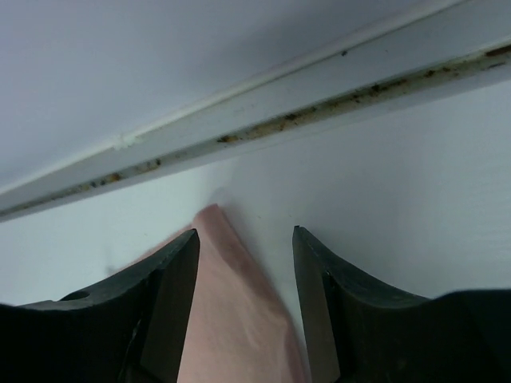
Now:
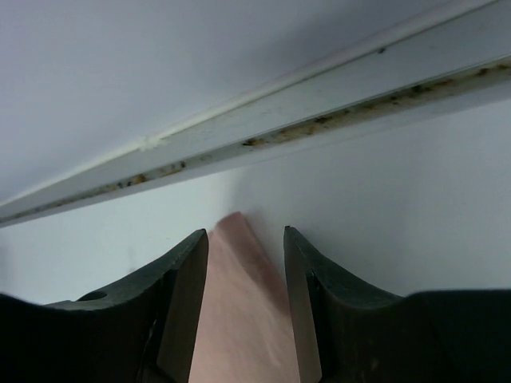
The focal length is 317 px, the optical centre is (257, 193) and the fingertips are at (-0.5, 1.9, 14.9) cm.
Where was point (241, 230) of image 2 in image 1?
[218, 221]
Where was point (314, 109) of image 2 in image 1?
[284, 107]
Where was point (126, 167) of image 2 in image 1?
[99, 167]
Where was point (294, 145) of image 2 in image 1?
[266, 140]
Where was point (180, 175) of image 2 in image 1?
[155, 172]
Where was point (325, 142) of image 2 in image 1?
[296, 136]
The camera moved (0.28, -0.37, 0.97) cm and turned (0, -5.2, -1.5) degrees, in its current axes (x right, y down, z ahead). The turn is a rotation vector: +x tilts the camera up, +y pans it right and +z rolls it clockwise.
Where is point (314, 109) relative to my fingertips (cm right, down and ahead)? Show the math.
Match in image 1: (284, 107)
Lens distortion: small
With the camera's turn undone = (284, 107) rotated by (0, 5.2, 1.5) degrees = (316, 107)
Disparity in x = 316 - 314 = 2 px, too small to triangulate
Estimated depth ≈ 14.6 cm
Right of the camera = (x - centre x) * depth / focal length = (314 - 257) * 14.6 / 317 = 2.6 cm
Down from the camera = (y - centre y) * depth / focal length = (109 - 193) * 14.6 / 317 = -3.9 cm
From the fingertips = (right, down, depth) - fingertips = (2.6, -3.9, 14.6) - (-0.5, 1.9, 14.9) = (3.1, -5.8, -0.3) cm
Would closing now pinch that exact spot? no
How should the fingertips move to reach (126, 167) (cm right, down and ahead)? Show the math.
Match in image 1: (99, 167)
Lens distortion: small
With the camera's turn undone = (99, 167) rotated by (0, 5.2, 1.5) degrees = (134, 164)
Disparity in x = 134 - 126 = 8 px, too small to triangulate
Estimated depth ≈ 25.6 cm
Right of the camera = (x - centre x) * depth / focal length = (126 - 257) * 25.6 / 317 = -10.6 cm
Down from the camera = (y - centre y) * depth / focal length = (167 - 193) * 25.6 / 317 = -2.1 cm
From the fingertips = (right, down, depth) - fingertips = (-10.6, -2.1, 25.6) - (-0.5, 1.9, 14.9) = (-10.1, -4.0, 10.7) cm
Would closing now pinch that exact spot? no
